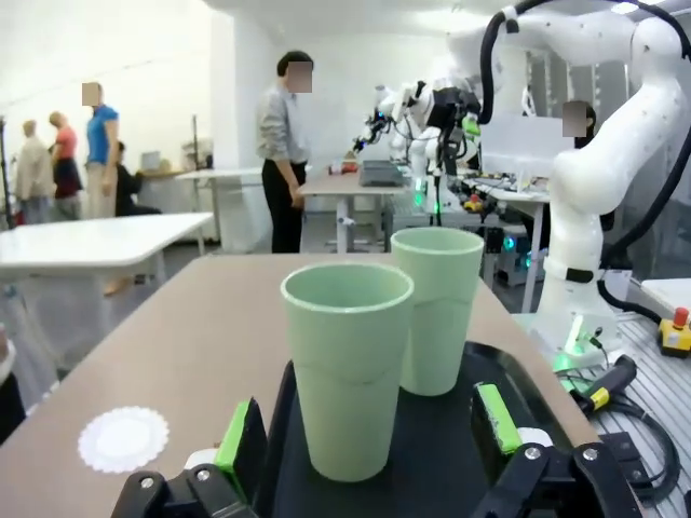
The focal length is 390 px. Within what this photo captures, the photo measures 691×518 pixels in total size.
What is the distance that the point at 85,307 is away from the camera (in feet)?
8.815

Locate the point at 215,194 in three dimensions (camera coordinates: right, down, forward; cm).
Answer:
(-126.8, -69.3, 369.0)

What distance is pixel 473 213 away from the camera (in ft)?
6.903

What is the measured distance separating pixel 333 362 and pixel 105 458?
0.813 feet

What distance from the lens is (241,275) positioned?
0.739 m

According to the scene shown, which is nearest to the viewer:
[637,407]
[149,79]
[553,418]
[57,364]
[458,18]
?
[553,418]

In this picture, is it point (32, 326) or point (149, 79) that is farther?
point (149, 79)

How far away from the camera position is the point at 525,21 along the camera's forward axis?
598mm

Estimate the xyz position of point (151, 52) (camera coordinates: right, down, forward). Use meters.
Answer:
(-2.498, -2.763, 4.144)

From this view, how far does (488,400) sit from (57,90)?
247.95 inches

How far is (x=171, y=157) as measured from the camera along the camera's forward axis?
4.593 meters

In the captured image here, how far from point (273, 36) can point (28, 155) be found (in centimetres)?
316.9

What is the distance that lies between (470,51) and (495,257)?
167.2 centimetres

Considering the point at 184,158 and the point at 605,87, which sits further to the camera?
the point at 184,158

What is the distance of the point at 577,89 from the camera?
3599 mm

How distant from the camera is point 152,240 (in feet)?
3.528

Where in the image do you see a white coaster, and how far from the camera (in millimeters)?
(124, 437), 312 millimeters

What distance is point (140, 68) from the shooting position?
421.3 centimetres
